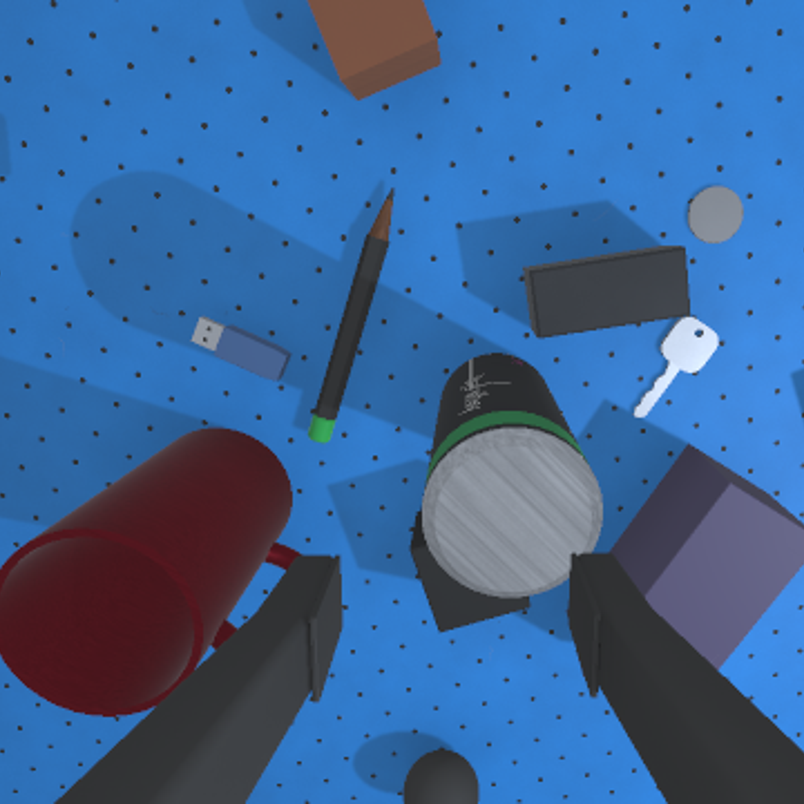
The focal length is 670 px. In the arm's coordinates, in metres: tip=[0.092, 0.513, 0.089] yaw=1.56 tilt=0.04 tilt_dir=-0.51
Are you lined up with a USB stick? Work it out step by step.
USB stick: pixel (242, 349)
Spot straight below the gripper: (459, 509)
Offset right in the picture ≈ -0.099 m
Offset up in the picture ≈ 0.025 m
Picture right, in the arm's axes = (cos(yaw), sin(yaw)) = (cos(1.56), sin(1.56)) = (0.011, 1.000)
Picture up, in the arm's axes = (-sin(yaw), cos(yaw)) = (-1.000, 0.011)
Move = offset right · picture right + offset up · picture up = -0.099 · (0.011, 1.000) + 0.025 · (-1.000, 0.011) = (-0.026, -0.099) m
Goal = tip + move = (0.092, 0.513) + (-0.026, -0.099) = (0.066, 0.414) m
Distance to move = √((-0.026)² + (-0.099)²) = 0.102 m
Lined up (within 0.02 m)? 0.102 ≥ 0.02, so no
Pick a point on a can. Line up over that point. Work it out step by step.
Can: pixel (508, 481)
Spot straight below the gripper: (459, 509)
Offset right in the picture ≈ 0.014 m
Offset up in the picture ≈ 0.009 m
Picture right, in the arm's axes = (cos(yaw), sin(yaw)) = (cos(1.56), sin(1.56)) = (0.011, 1.000)
Picture up, in the arm's axes = (-sin(yaw), cos(yaw)) = (-1.000, 0.011)
Move = offset right · picture right + offset up · picture up = 0.014 · (0.011, 1.000) + 0.009 · (-1.000, 0.011) = (-0.009, 0.014) m
Goal = tip + move = (0.092, 0.513) + (-0.009, 0.014) = (0.083, 0.527) m
Distance to move = √((-0.009)² + 0.014²) = 0.017 m
Lined up to begin with (within 0.02 m)? 0.017 < 0.02, so yes
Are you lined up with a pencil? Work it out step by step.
Pencil: pixel (351, 324)
Spot straight below the gripper: (459, 509)
Offset right in the picture ≈ -0.050 m
Offset up in the picture ≈ 0.036 m
Picture right, in the arm's axes = (cos(yaw), sin(yaw)) = (cos(1.56), sin(1.56)) = (0.011, 1.000)
Picture up, in the arm's axes = (-sin(yaw), cos(yaw)) = (-1.000, 0.011)
Move = offset right · picture right + offset up · picture up = -0.050 · (0.011, 1.000) + 0.036 · (-1.000, 0.011) = (-0.037, -0.050) m
Goal = tip + move = (0.092, 0.513) + (-0.037, -0.050) = (0.055, 0.463) m
Distance to move = √((-0.037)² + (-0.050)²) = 0.062 m
Lined up (within 0.02 m)? 0.062 ≥ 0.02, so no
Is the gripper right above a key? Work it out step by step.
Key: pixel (680, 356)
Spot straight below the gripper: (459, 509)
Offset right in the picture ≈ 0.102 m
Offset up in the picture ≈ 0.022 m
Picture right, in the arm's axes = (cos(yaw), sin(yaw)) = (cos(1.56), sin(1.56)) = (0.011, 1.000)
Picture up, in the arm's axes = (-sin(yaw), cos(yaw)) = (-1.000, 0.011)
Move = offset right · picture right + offset up · picture up = 0.102 · (0.011, 1.000) + 0.022 · (-1.000, 0.011) = (-0.021, 0.102) m
Goal = tip + move = (0.092, 0.513) + (-0.021, 0.102) = (0.071, 0.615) m
Distance to move = √((-0.021)² + 0.102²) = 0.104 m
Lined up (within 0.02 m)? 0.104 ≥ 0.02, so no
